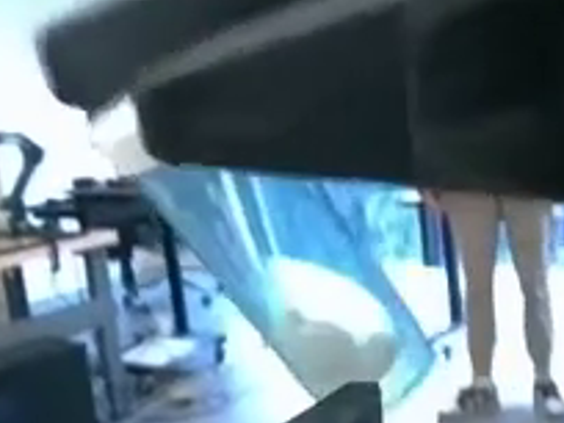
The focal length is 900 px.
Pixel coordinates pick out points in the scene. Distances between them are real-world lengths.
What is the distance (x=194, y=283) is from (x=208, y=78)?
16.282ft

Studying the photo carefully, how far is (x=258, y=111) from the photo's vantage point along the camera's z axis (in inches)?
4.65

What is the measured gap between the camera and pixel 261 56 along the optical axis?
0.116 metres

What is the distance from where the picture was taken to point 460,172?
12.7cm

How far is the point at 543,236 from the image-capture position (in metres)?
3.392

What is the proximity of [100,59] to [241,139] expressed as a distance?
3.1 centimetres

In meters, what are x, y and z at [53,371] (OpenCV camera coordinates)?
(-0.809, 0.596, 3.550)

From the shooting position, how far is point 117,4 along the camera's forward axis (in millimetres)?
139

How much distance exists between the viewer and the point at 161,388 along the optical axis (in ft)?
14.688

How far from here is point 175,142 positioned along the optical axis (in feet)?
0.402

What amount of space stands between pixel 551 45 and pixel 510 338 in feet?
13.180

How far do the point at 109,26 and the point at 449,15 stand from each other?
0.050 metres

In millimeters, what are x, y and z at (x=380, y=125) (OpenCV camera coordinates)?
(13, -12, 122)

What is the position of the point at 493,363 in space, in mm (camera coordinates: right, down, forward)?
(891, 644, 3697)

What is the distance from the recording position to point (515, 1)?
12.0 cm

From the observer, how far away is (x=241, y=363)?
472.0cm

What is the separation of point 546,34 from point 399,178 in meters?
0.029

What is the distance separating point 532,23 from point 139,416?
13.798 ft
